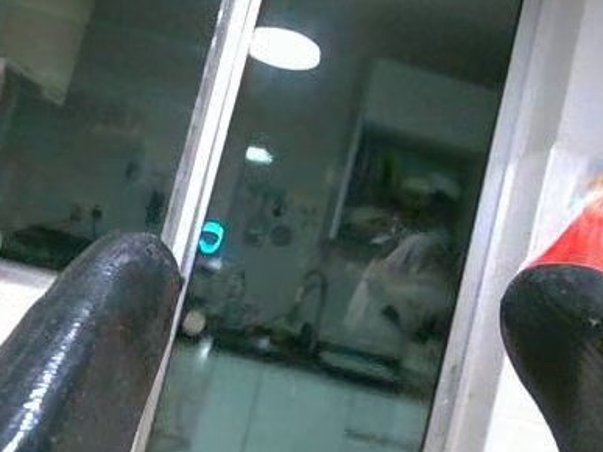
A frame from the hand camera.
Point (532,326) and point (602,190) differ in depth, and the closer of them is point (532,326).
Going straight from point (580,345) to point (602,190) covers 119.9 centimeters.
Of point (496,206) and point (580,345), the one sitting further away is point (496,206).
Measured point to point, point (588,296) and point (496,206) are 124.8 centimeters apart.
Given point (511,164) and point (588,296), the farther one from the lens is point (511,164).
The depth of point (203,197) is 123.7 centimeters.
